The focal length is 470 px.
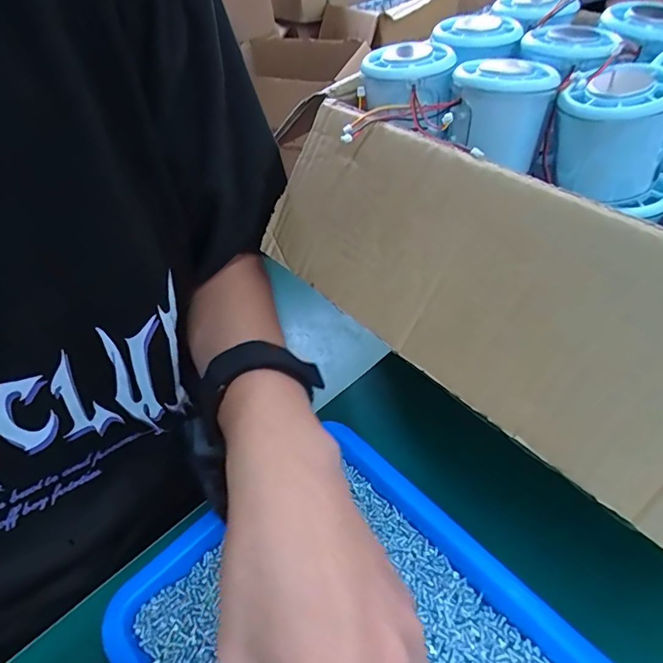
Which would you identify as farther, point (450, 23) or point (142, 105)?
point (450, 23)

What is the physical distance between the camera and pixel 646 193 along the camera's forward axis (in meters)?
0.275

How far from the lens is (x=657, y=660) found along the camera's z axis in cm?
23.2

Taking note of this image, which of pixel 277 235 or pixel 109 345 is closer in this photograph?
pixel 109 345

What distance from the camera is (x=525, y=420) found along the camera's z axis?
0.676ft

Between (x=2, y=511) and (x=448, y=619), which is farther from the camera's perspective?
(x=2, y=511)

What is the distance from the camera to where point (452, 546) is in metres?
0.258

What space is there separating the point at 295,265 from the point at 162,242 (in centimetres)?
8.2

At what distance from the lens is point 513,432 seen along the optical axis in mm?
210

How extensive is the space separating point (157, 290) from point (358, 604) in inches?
7.32

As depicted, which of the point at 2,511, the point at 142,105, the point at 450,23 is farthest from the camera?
the point at 450,23

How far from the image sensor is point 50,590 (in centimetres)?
31.6

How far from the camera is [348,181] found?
27.1 centimetres

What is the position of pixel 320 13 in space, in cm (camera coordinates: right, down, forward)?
(-4.7, -138.9, 204.5)

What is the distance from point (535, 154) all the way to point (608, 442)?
0.591 ft

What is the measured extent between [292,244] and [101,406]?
153 mm

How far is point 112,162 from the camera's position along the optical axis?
8.06 inches

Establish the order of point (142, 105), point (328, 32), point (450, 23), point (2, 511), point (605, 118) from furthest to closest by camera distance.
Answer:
point (328, 32), point (450, 23), point (2, 511), point (605, 118), point (142, 105)

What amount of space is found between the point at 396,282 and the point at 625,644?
0.221 meters

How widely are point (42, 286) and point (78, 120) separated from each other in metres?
0.077

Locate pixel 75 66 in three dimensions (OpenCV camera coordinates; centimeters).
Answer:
(-9.6, -9.9, 17.5)

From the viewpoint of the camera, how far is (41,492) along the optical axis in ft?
0.935

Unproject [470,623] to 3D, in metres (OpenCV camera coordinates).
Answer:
(0.072, 0.151, 0.242)
